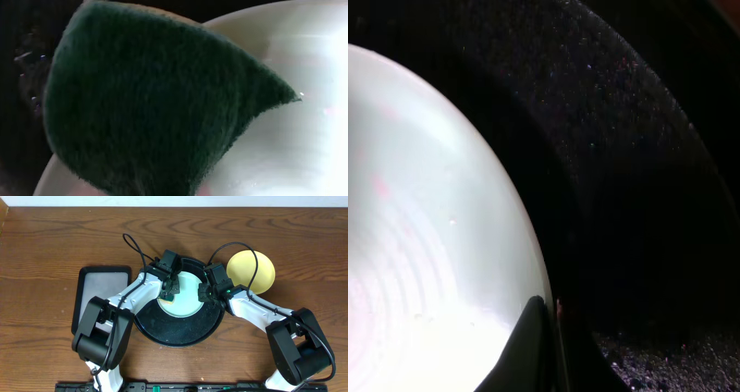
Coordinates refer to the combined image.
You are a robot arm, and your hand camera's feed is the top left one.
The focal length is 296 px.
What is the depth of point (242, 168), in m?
0.105
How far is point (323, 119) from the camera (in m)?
0.104
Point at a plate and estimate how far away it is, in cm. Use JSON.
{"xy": [337, 129], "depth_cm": 10.5}
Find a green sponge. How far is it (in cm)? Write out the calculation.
Pixel: (148, 120)
Edges: (93, 185), (206, 30)
Span in pixels = √((206 − 93)² + (185 − 30)²) = 192 px
Real span ≈ 5.6 cm
Distance = focal length × real span / span in pixels = 296 × 5.6 / 192 = 8.6 cm
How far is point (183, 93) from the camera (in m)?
0.079
